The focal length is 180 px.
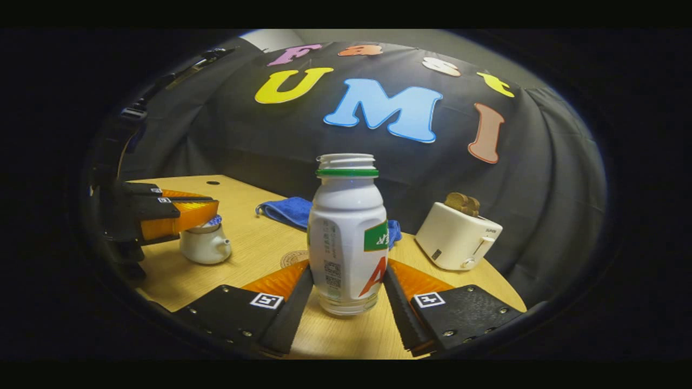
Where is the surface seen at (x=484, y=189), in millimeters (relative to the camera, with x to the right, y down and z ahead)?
(428, -76, 410)

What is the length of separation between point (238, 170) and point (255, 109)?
313 mm

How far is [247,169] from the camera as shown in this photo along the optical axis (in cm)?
64.9

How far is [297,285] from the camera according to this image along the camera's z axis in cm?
9.6

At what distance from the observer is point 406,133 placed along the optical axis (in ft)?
1.417

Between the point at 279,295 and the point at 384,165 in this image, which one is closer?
the point at 279,295

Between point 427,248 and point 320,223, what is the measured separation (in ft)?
1.107

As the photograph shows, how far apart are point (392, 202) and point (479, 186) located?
0.934 feet

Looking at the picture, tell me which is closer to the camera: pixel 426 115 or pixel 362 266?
pixel 362 266

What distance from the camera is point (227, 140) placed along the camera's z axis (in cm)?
60.9

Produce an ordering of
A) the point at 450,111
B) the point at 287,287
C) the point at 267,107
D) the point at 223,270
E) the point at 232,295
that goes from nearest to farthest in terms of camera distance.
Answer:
the point at 232,295 < the point at 287,287 < the point at 223,270 < the point at 450,111 < the point at 267,107

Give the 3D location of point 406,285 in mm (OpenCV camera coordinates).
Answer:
(39, 51, 95)

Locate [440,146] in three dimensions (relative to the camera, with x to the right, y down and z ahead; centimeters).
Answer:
(27.1, -20.5, 41.2)

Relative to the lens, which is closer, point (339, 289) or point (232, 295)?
point (232, 295)

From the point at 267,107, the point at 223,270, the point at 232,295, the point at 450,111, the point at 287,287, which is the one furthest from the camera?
the point at 267,107

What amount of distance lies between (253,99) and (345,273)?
836 mm

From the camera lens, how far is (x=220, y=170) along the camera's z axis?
2.147ft

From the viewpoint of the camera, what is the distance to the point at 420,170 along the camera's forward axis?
1.494 ft

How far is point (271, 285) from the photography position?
9.4cm

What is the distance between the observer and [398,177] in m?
0.484

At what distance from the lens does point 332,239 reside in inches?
4.02

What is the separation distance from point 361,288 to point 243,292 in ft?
0.256

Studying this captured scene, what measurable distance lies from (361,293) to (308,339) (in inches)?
2.90
